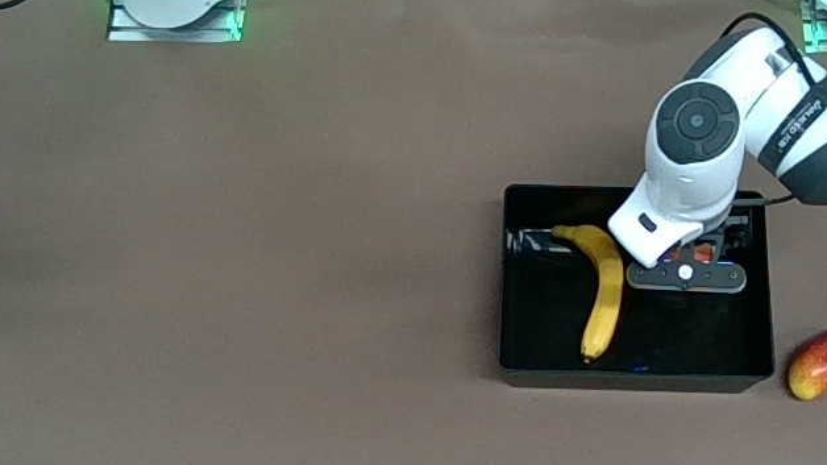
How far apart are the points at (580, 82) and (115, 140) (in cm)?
66.1
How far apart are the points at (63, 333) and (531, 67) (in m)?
0.725
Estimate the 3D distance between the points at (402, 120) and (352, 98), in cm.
8.2
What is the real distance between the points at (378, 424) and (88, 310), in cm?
41.6
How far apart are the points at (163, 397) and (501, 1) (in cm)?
73.3
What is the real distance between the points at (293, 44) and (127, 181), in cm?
30.9
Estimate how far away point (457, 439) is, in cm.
106.9
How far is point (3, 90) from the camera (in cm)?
123.5
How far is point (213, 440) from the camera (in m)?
1.070
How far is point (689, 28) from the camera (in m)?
1.265
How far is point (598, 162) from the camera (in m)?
1.194
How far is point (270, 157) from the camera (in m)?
1.196
